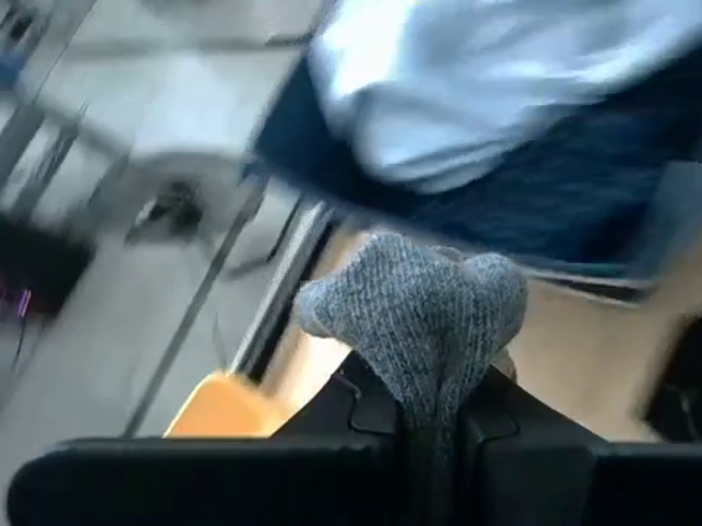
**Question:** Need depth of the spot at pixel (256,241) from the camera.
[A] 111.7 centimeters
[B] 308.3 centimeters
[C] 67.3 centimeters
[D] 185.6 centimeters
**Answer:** D

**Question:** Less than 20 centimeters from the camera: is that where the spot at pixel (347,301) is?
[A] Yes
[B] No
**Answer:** A

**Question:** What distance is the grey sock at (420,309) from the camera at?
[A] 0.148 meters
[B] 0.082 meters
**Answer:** B

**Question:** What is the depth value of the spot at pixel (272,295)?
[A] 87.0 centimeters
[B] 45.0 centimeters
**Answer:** B

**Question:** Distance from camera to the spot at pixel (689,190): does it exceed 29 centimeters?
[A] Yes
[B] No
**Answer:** B

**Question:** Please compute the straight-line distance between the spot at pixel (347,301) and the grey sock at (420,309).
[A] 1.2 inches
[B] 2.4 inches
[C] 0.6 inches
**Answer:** C

